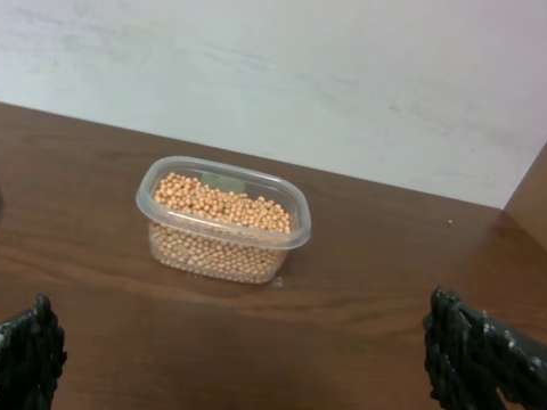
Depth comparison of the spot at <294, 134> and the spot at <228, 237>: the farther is the spot at <294, 134>.
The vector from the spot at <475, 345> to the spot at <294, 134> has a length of 55.5 centimetres.
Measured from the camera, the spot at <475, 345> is 7.7 centimetres away.
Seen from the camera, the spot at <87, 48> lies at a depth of 51.1 centimetres.
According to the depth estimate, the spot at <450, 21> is 55.7 centimetres from the camera.
